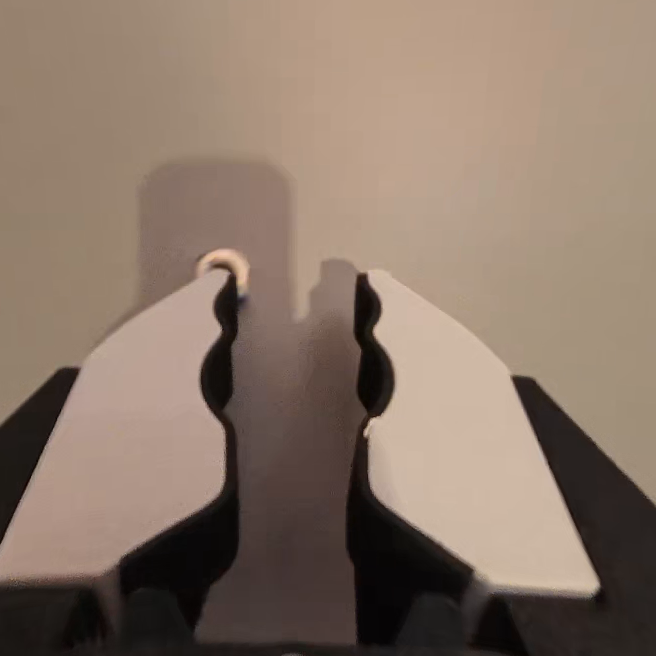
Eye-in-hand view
Query: does the camera sit more than 90mm from the spot at column 312, row 142
Answer yes or no.
Result: yes
Query: What is the distance between the camera and the spot at column 459, row 436?
Result: about 83mm
Query: Roughly how far is the spot at column 19, row 466 from the spot at column 291, row 132 in the actual scene?
Result: about 134mm
